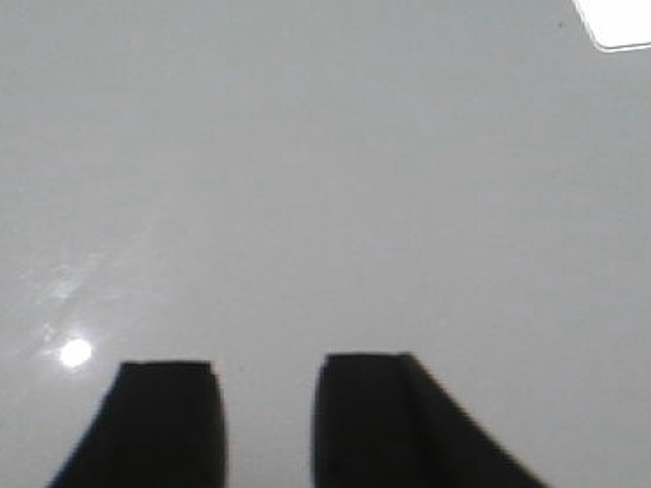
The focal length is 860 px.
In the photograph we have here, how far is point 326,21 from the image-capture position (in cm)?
47.0

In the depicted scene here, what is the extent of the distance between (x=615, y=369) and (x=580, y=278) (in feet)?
0.14

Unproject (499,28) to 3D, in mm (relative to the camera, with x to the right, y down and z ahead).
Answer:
(91, -114, 459)

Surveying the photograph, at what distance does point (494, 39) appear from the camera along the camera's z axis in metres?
0.45

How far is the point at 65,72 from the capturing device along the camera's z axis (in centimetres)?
45.6

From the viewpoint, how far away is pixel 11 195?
405 millimetres

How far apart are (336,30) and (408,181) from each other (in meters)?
0.11

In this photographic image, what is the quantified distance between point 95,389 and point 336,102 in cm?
18.5

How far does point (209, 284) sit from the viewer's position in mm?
371

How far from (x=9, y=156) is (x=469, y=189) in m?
0.23

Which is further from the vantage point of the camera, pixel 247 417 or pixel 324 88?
pixel 324 88

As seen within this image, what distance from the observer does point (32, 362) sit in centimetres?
35.0

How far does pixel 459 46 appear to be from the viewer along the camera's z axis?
452mm

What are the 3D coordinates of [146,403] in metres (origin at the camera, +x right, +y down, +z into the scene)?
(-0.021, 0.019, 0.103)

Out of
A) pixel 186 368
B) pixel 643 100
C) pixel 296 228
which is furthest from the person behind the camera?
pixel 643 100

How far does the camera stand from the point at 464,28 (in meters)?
0.46

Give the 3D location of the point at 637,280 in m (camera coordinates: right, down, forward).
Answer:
(0.125, 0.014, 0.364)

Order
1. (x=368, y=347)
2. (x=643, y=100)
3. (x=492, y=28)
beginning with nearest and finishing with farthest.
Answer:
(x=368, y=347)
(x=643, y=100)
(x=492, y=28)

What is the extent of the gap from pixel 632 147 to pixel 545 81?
5.5 cm

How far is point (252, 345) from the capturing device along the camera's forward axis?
0.35 m

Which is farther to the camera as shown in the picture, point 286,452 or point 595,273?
point 595,273

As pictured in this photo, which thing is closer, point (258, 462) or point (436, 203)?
point (258, 462)

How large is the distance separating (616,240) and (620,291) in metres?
0.03
